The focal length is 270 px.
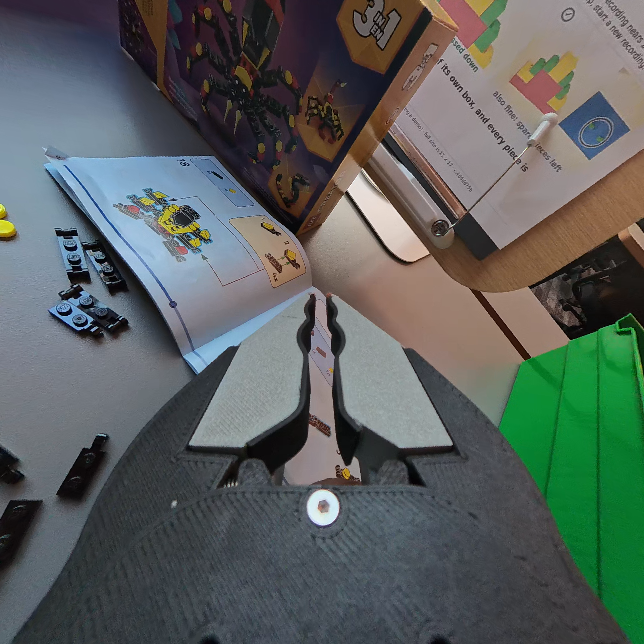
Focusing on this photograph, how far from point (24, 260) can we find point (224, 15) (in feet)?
0.558

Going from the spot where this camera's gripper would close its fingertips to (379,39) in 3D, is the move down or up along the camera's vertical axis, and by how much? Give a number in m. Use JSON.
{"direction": "up", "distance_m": 0.115}

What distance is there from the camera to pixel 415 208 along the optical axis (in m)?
0.195

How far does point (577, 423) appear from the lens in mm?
187

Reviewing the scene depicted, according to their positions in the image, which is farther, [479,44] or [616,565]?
[479,44]

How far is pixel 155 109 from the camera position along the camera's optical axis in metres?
0.201

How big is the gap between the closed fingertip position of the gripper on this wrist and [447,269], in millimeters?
124

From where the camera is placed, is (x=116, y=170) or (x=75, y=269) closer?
(x=75, y=269)

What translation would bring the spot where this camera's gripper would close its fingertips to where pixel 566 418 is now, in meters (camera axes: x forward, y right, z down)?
(0.046, 0.180, 0.085)

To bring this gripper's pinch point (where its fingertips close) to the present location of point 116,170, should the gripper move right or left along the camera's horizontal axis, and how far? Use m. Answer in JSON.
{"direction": "left", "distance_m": 0.120}

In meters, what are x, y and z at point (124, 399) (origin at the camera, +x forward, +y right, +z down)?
(0.121, -0.088, 0.035)

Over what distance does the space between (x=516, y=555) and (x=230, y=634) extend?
4.5 cm

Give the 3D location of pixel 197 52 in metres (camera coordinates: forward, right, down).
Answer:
(0.175, -0.081, -0.175)

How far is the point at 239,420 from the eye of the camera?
7.0 cm

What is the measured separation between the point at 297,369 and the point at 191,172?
0.177 metres

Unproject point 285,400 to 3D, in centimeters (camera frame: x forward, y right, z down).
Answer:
(7.5, -1.0, 2.2)

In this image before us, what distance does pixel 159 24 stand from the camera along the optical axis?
180mm

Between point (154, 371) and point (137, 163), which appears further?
point (137, 163)

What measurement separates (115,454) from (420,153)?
0.845 ft

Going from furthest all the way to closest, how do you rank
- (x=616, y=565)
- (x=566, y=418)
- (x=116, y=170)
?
(x=566, y=418)
(x=116, y=170)
(x=616, y=565)

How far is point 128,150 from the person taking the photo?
6.91 inches

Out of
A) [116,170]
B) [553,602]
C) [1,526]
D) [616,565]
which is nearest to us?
[553,602]

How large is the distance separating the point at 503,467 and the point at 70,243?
19.3 cm

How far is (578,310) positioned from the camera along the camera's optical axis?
6.356 ft

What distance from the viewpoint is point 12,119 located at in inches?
5.78

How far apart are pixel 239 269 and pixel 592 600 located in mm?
165

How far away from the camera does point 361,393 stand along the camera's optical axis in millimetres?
78
